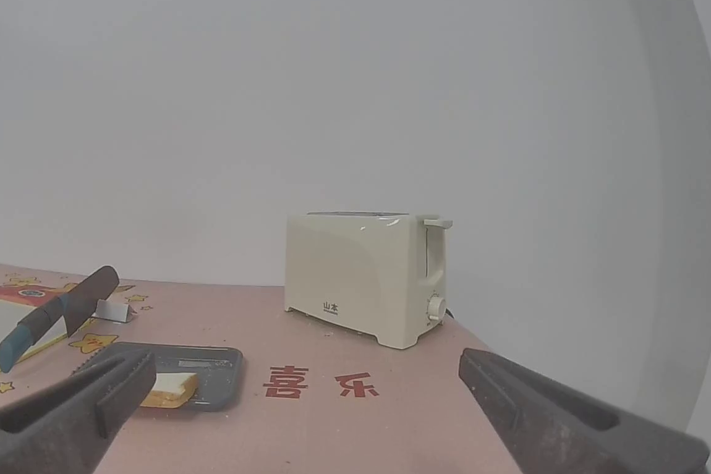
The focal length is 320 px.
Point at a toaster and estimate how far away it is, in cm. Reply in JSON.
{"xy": [370, 273], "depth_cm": 38.9}
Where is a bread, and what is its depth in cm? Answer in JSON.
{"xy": [172, 392], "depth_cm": 20.9}
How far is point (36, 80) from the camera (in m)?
0.675
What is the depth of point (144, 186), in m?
0.666
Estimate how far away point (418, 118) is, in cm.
67.2
